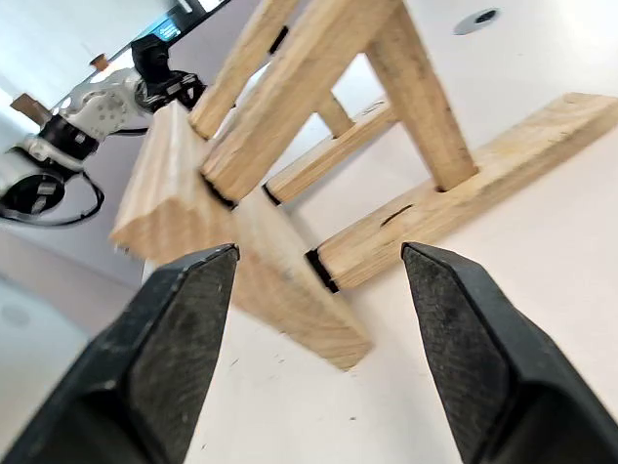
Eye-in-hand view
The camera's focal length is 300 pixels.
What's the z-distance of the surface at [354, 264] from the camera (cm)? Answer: 19.0 cm
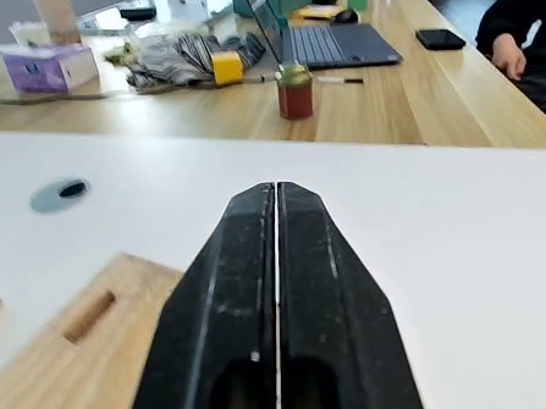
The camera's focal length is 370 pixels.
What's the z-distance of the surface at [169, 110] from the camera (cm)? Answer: 60.5 cm
